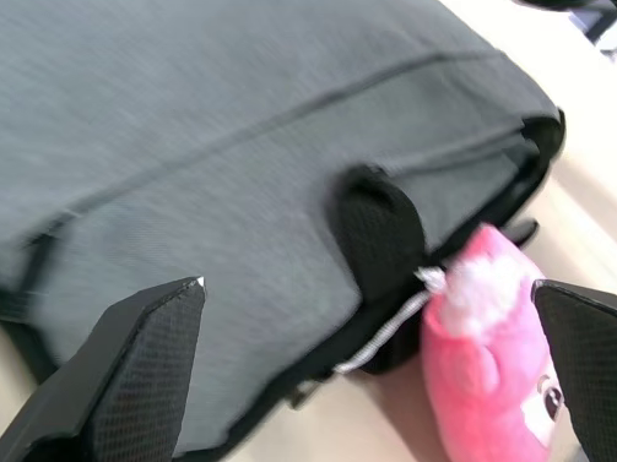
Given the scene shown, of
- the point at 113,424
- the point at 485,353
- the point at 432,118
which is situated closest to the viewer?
the point at 113,424

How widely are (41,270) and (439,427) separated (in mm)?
154

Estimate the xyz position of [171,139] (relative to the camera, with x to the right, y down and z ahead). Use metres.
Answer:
(-0.049, -0.033, 0.174)

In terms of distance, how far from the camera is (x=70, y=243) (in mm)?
140

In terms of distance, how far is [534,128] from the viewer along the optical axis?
0.278 meters

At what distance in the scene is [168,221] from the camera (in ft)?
0.509

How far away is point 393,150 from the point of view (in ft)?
0.715

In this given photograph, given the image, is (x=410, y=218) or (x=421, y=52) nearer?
(x=410, y=218)

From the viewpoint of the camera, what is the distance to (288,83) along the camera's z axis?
0.716 ft

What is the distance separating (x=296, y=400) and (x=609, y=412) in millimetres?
118

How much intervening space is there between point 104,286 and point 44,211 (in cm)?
2.9

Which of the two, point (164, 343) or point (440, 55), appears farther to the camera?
point (440, 55)

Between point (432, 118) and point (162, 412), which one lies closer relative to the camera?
point (162, 412)

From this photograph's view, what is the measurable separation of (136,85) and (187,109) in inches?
0.82

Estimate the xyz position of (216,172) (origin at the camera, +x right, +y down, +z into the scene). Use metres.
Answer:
(-0.032, -0.021, 0.173)

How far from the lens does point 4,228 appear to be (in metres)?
0.136

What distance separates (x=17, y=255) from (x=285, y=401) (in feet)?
0.319

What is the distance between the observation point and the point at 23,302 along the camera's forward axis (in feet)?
0.446

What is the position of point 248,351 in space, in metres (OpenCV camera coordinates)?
(-0.019, 0.039, 0.154)

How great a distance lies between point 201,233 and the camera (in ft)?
0.517

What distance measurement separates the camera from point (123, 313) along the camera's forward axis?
0.253 feet

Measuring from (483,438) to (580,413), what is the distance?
10.7cm

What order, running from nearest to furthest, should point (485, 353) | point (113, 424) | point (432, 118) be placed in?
point (113, 424)
point (485, 353)
point (432, 118)
